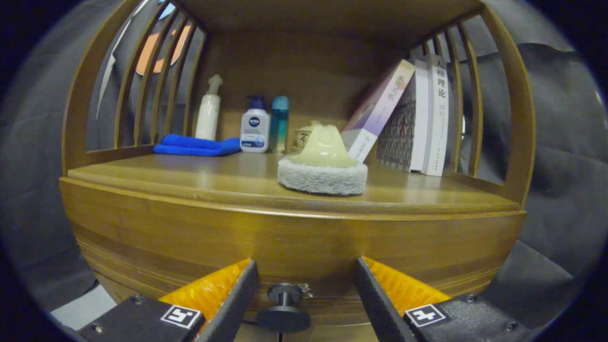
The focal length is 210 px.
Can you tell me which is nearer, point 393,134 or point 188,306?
point 188,306

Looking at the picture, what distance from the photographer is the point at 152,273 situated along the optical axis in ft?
0.436

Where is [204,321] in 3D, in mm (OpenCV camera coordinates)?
(-44, 74, 60)

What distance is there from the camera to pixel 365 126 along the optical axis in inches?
12.29

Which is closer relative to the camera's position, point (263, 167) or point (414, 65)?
point (263, 167)

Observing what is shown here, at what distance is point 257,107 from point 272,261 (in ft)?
1.232

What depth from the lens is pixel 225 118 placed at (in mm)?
462

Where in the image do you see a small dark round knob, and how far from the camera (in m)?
(284, 308), 0.103 m

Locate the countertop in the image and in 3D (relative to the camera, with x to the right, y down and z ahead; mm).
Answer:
(196,179), at (-88, 7, 157)

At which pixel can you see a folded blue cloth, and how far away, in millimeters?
(196,146), 326 millimeters

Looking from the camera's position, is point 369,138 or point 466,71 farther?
point 466,71

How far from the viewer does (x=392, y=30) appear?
0.349 meters

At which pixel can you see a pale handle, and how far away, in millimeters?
[325,148], 153 millimeters

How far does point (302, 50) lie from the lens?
1.428 ft

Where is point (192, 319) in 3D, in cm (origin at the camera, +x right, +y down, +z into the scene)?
(-4.6, 6.8, 5.5)

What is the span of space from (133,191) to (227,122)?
1.225 feet

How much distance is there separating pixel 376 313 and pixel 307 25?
58.0 cm

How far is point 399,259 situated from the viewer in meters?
0.135

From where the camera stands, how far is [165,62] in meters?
0.277

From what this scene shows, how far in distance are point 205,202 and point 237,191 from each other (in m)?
0.024

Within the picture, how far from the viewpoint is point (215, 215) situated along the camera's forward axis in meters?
0.125
